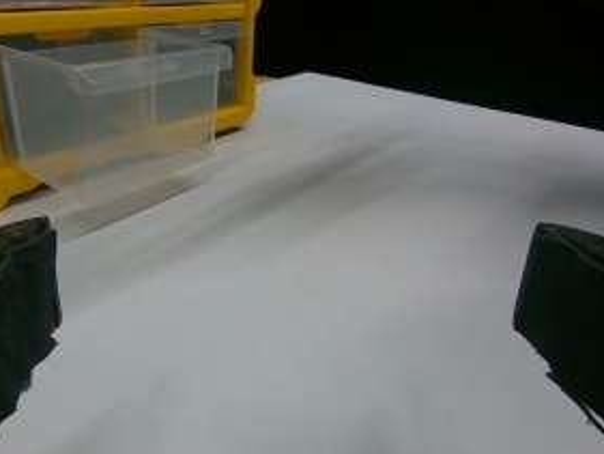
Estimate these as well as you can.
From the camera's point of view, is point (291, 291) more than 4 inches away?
Yes.
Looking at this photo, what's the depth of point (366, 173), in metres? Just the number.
0.405
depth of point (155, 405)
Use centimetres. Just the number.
17.6
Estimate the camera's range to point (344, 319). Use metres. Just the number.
0.236
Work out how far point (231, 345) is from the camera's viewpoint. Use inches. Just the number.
8.3
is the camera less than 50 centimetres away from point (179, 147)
Yes.
